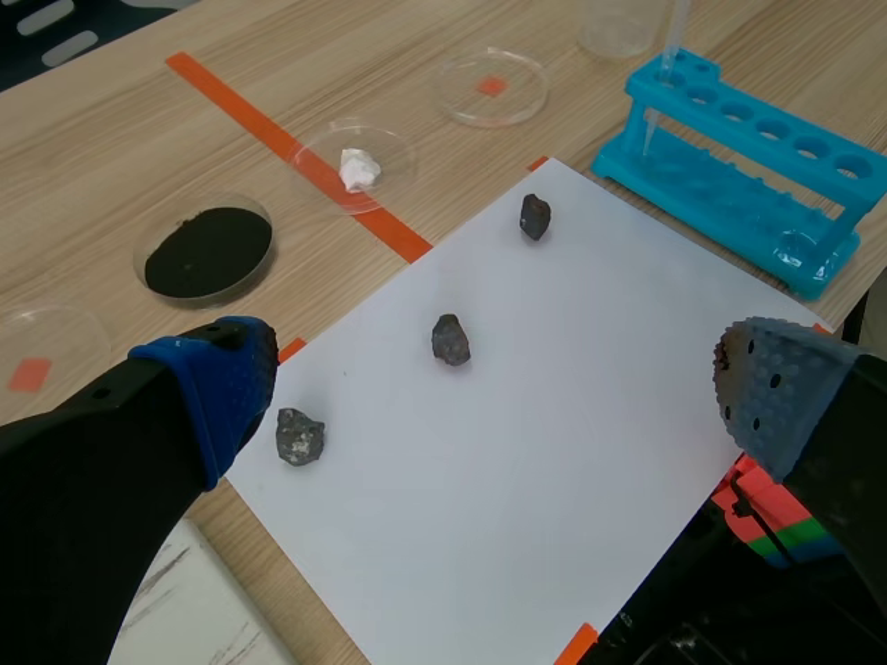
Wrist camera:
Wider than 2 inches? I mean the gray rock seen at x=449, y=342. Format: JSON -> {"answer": false}
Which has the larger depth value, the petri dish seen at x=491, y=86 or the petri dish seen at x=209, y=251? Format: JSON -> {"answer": "petri dish seen at x=491, y=86"}
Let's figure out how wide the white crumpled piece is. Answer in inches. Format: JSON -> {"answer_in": 1.0}
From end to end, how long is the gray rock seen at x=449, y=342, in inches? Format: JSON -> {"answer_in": 1.1}
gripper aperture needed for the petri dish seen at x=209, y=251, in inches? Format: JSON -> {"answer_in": 3.6}
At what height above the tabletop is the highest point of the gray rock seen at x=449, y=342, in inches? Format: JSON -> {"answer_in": 0.8}
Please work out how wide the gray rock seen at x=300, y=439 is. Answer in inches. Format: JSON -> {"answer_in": 0.9}
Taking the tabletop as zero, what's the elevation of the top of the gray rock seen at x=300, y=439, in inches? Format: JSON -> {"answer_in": 0.9}
